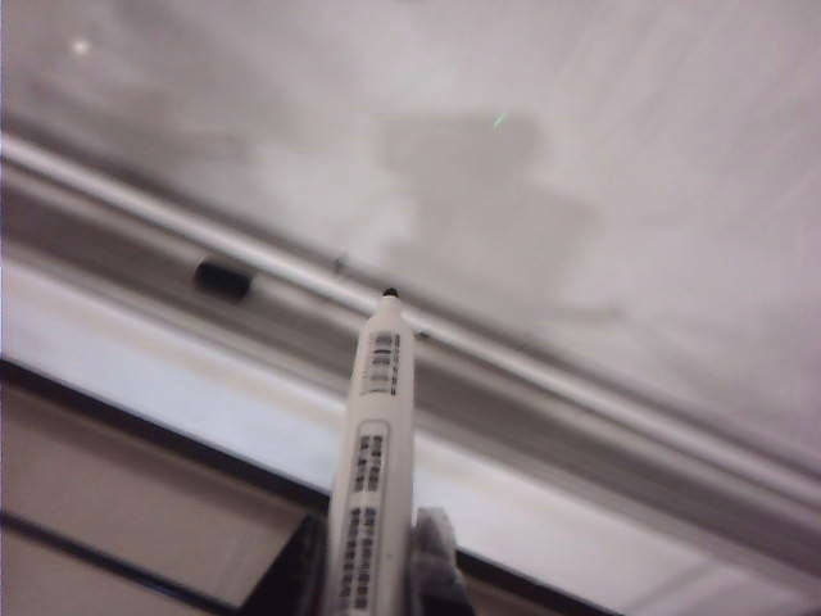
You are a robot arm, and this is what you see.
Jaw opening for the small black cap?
0.021 metres
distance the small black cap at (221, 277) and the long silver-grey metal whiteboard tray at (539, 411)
0.230 metres
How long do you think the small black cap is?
0.036 metres
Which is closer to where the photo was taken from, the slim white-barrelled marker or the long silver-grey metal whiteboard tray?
the slim white-barrelled marker
